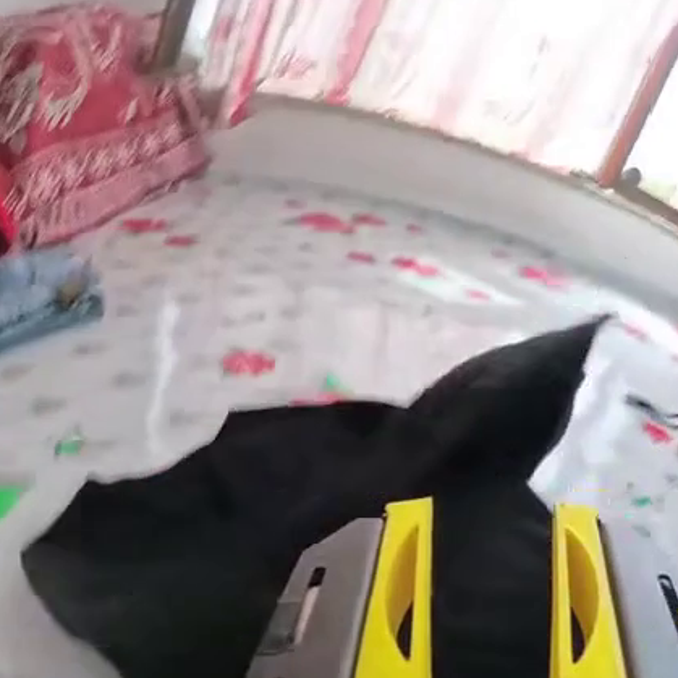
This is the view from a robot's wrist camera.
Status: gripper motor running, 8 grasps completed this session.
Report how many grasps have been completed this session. 8 grasps
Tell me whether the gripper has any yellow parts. Yes, the gripper has yellow parts on its jaws.
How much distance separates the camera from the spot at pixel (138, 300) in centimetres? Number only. 82
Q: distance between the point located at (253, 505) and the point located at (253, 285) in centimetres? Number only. 58
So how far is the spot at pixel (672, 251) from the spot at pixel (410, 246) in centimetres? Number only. 128
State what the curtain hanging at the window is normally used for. A curtain is normally used to block light and give privacy.
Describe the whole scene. A gripper with yellow and grey jaws is over a piece of black fabric on a white surface with a red and green floral pattern. A pink and red patterned cloth bundle and some blue fabric are on the left. Bright light comes through a window with pink and white curtains at the back.
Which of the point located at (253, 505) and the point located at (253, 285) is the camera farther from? point located at (253, 285)
